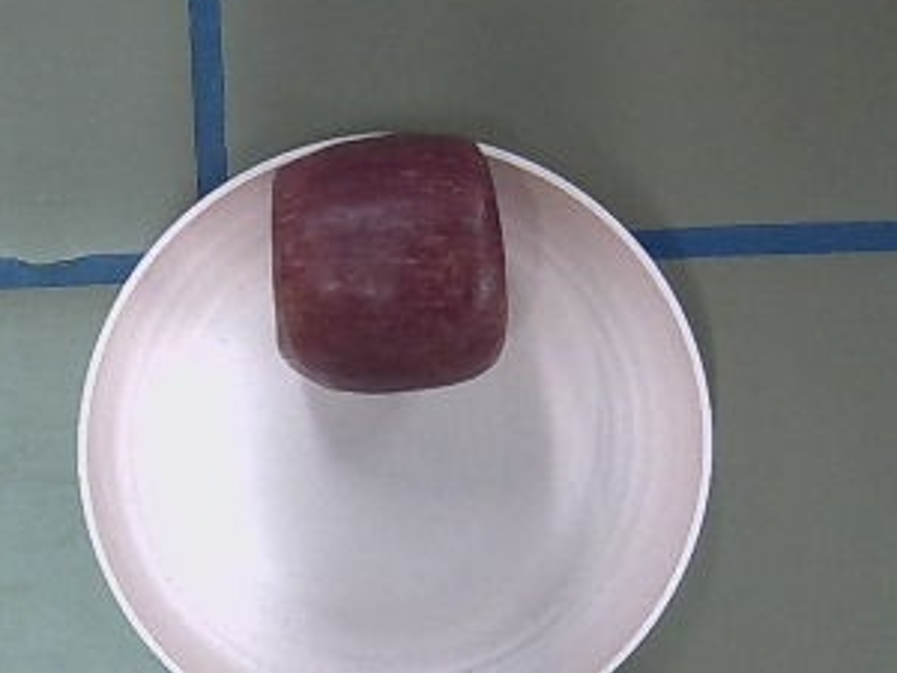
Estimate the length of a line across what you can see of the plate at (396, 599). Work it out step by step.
Real size ≈ 19.6 cm
Opposite edges: (79, 453), (710, 453)
Apparent size = 710 - 79 = 631 px
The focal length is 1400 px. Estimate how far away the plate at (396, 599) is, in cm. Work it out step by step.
Distance from the camera = focal length · real size / apparent size = 1400 · 19.6 / 631 = 43.5 cm
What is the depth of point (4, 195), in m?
0.444
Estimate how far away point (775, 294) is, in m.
0.455
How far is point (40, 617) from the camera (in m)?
0.467
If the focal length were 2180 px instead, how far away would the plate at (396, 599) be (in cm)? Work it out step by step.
Distance from the camera = focal length · real size / apparent size = 2180 · 19.6 / 631 = 67.7 cm
